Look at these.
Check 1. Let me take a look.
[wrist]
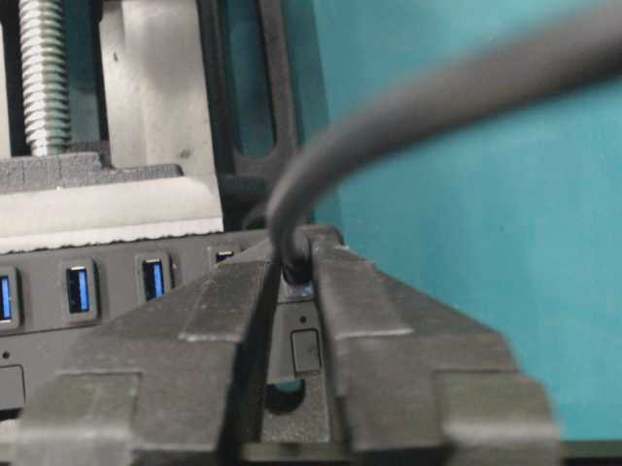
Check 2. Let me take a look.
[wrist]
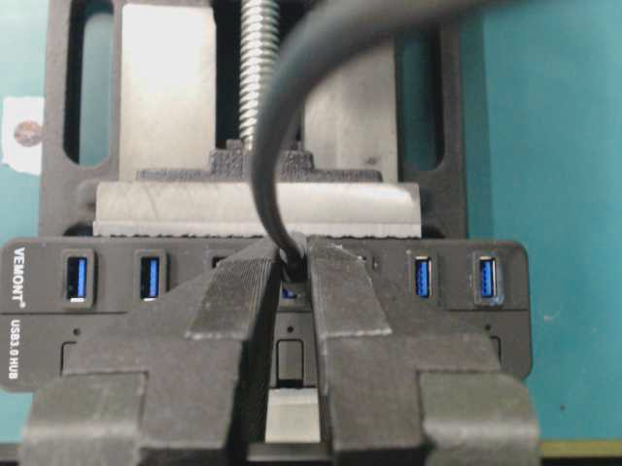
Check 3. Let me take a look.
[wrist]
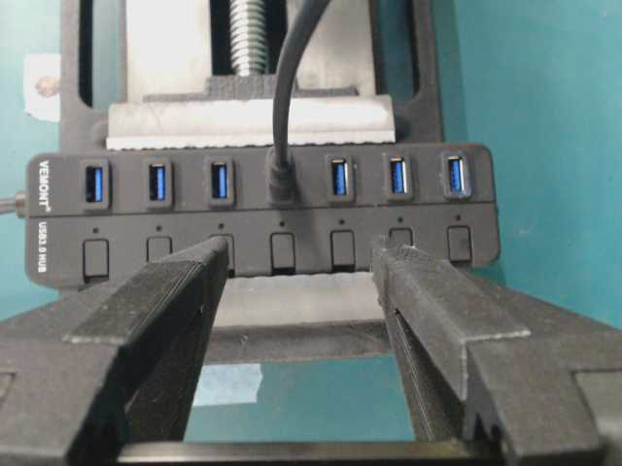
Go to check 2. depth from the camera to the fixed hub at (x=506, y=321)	20 cm
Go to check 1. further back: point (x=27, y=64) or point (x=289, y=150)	point (x=289, y=150)
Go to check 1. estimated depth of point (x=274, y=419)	23 cm
